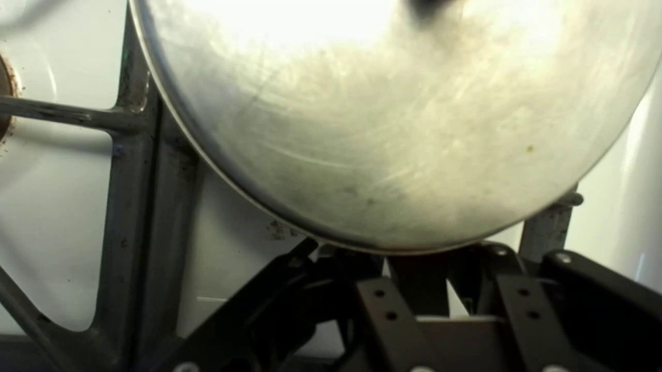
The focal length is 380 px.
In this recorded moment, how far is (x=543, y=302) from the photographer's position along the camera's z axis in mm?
93

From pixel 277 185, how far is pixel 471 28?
0.066 m

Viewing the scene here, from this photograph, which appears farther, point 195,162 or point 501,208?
point 195,162

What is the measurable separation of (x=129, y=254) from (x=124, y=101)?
0.238 feet

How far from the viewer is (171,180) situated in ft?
0.594

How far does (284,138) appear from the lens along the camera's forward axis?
9.7 cm

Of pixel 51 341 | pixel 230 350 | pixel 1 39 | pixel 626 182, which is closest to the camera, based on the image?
pixel 230 350

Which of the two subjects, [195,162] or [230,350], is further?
[195,162]

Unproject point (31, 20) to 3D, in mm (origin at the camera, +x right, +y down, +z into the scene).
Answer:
(-154, -86, 194)

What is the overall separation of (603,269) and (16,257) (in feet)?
0.877

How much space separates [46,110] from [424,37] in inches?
5.86

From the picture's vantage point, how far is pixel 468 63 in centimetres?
10.2

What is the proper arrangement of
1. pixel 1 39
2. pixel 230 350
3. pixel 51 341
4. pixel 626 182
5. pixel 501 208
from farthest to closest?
1. pixel 626 182
2. pixel 1 39
3. pixel 51 341
4. pixel 501 208
5. pixel 230 350

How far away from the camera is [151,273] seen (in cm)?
18.4

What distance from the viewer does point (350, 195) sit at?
102 mm

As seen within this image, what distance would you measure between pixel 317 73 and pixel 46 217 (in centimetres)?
19.2

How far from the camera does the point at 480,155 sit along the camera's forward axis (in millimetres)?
106

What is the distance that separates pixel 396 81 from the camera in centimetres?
9.9

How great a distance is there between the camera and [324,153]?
0.099 metres

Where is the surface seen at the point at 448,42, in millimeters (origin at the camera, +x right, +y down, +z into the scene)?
(30, -38, 100)

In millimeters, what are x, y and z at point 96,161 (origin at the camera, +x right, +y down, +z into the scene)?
(-127, -14, 204)

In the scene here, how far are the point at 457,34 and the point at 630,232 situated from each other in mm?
228

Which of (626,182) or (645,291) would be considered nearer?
(645,291)
